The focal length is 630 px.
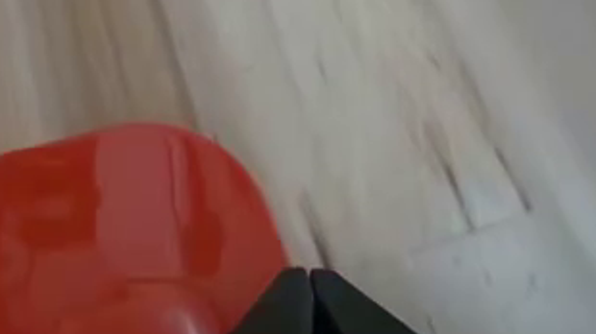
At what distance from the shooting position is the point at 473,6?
112 millimetres

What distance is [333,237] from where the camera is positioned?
103mm

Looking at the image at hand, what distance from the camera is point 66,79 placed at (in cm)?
12.1

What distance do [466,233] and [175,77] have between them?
0.193 feet

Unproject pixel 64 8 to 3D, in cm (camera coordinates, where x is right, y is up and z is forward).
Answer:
(-4.8, 3.3, 12.7)

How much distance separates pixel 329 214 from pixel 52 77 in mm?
62

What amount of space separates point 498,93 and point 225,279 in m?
0.055

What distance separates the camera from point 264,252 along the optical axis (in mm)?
104

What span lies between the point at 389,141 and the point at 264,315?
3.9 cm

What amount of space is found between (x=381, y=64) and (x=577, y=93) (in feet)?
0.104

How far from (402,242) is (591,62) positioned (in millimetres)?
43

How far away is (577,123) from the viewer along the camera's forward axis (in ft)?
0.338

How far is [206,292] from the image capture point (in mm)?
103

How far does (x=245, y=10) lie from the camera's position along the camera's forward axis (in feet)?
0.389

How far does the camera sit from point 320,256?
10.3cm

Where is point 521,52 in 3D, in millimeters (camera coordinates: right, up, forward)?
(37, 19, 108)

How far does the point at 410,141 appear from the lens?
0.106 meters

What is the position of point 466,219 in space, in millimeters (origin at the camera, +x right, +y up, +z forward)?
(27, -9, 101)
